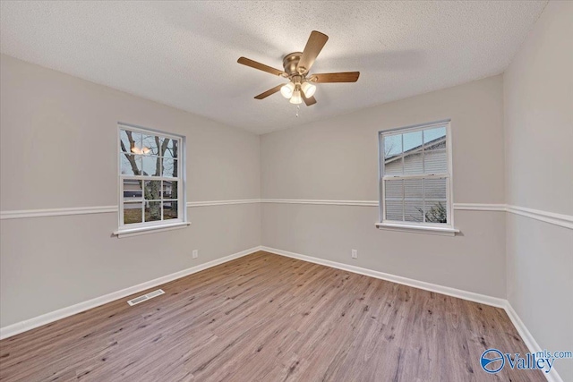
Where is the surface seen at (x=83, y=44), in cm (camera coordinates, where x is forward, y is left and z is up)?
(176, 168, 122)

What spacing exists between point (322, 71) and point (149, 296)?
3218 millimetres

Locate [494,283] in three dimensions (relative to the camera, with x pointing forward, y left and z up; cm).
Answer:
(227, -222, -98)

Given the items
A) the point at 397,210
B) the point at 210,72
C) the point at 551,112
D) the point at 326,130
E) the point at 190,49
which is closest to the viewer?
the point at 551,112

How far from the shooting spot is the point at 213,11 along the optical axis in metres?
1.45

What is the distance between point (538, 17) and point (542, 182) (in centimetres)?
115

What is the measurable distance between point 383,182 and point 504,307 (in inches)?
70.9

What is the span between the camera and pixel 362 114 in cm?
315

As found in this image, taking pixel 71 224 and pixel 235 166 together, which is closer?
pixel 71 224

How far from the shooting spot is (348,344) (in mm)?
1745

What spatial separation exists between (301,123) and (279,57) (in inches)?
73.8

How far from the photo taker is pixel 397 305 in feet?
7.55

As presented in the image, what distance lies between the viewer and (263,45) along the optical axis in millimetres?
1771

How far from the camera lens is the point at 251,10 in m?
1.44

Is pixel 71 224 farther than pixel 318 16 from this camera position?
Yes

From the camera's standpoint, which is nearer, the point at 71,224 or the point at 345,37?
the point at 345,37

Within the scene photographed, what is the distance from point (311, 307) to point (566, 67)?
2633 mm

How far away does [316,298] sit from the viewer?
2.49 metres

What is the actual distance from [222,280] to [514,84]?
388 cm

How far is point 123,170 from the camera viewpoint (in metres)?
2.67

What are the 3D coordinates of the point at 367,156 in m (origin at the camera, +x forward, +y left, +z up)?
(3.11, -1.19, 0.51)

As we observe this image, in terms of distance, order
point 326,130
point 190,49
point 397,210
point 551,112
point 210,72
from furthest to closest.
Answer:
1. point 326,130
2. point 397,210
3. point 210,72
4. point 190,49
5. point 551,112

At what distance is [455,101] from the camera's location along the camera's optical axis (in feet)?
8.13
